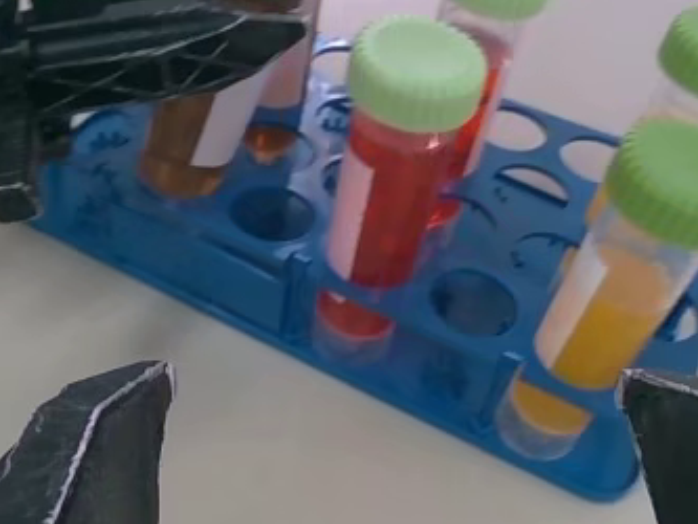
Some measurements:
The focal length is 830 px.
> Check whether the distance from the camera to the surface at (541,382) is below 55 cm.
yes
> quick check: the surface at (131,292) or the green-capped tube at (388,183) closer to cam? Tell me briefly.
Looks like the green-capped tube at (388,183).
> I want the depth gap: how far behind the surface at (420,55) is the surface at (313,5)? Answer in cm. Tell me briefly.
Approximately 6.3 cm.
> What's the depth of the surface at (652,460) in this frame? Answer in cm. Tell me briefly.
9.7 cm.
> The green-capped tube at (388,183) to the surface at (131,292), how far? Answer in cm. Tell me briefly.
Around 11.6 cm, point to point.
